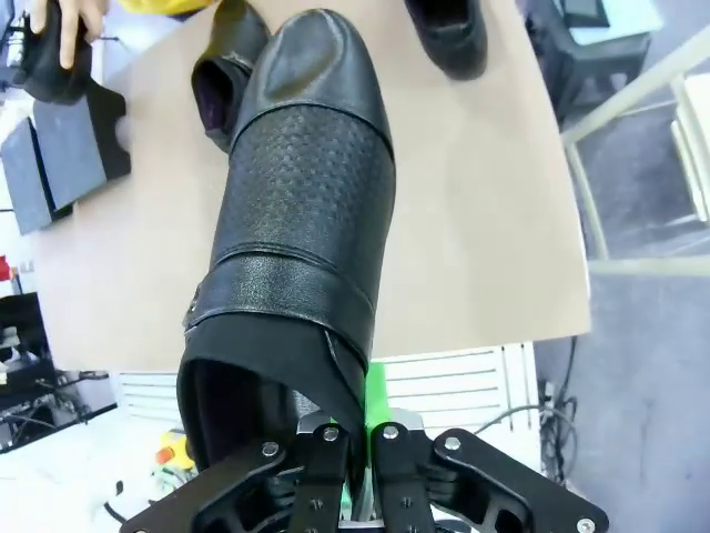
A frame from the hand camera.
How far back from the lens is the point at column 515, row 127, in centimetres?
40.6 cm, roughly.
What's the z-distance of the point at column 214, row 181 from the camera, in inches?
Roughly 22.3 in from the viewpoint.
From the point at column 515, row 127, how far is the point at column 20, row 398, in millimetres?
Around 3288 mm, point to point.
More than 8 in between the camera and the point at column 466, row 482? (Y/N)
N
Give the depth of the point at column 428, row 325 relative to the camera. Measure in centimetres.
It's 47.4 cm away.
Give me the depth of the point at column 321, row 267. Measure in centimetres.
About 12.5 cm from the camera.
